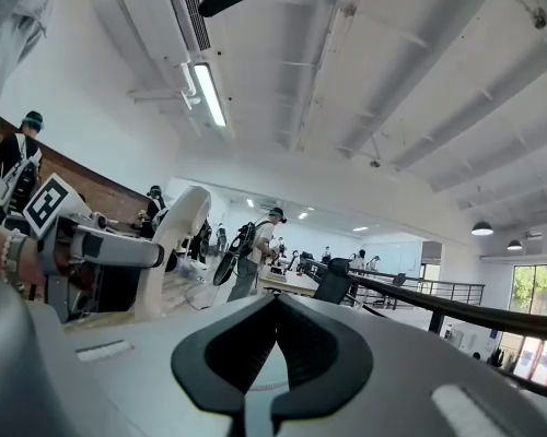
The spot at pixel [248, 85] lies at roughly 89 inches from the camera.
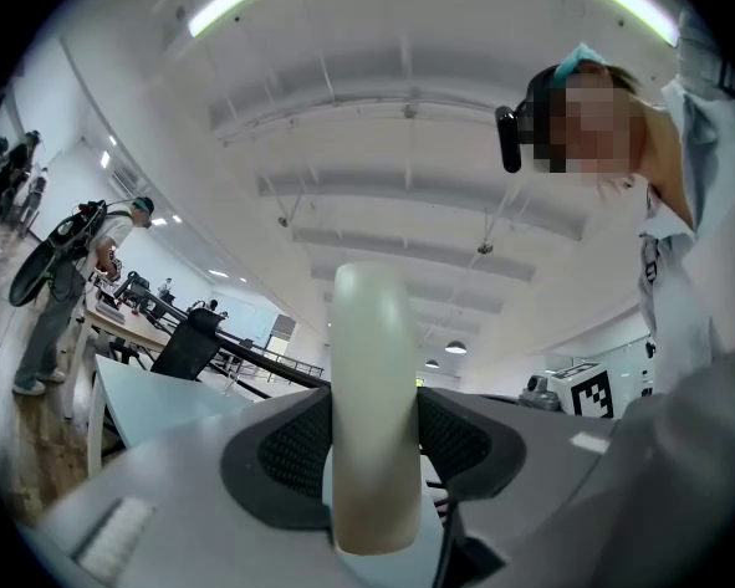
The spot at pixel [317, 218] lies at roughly 139 inches from the camera.
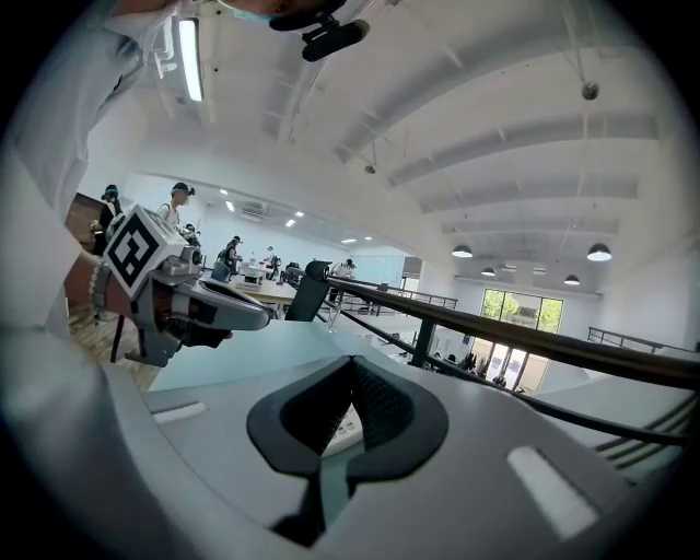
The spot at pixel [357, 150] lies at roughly 109 inches from the camera.
